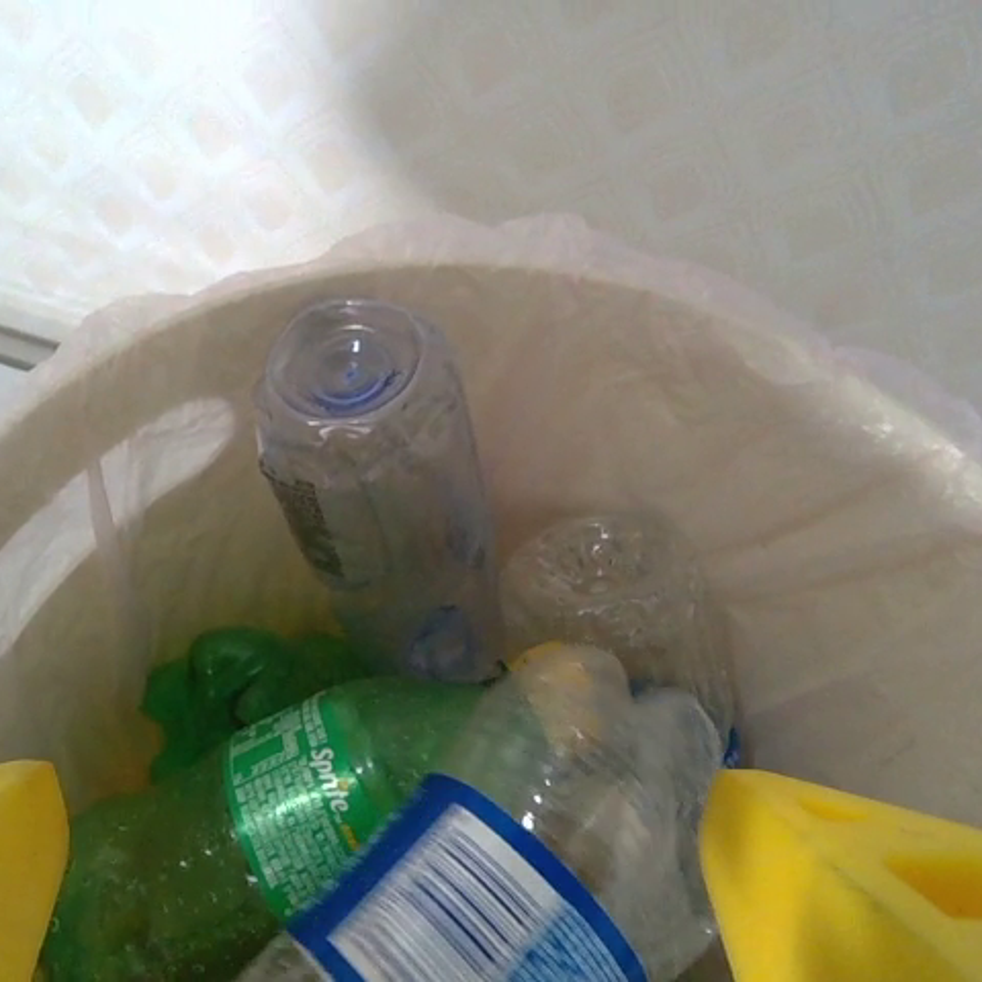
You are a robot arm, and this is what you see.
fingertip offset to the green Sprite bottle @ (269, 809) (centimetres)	left by 2.7 / down by 7.3 / forward by 7.0
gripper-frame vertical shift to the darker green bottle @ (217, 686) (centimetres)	down by 8.6
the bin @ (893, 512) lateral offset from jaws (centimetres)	right by 12.9
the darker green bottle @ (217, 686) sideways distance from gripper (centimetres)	left by 5.3
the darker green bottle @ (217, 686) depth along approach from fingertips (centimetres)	13.3
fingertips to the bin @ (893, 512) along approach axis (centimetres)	11.5
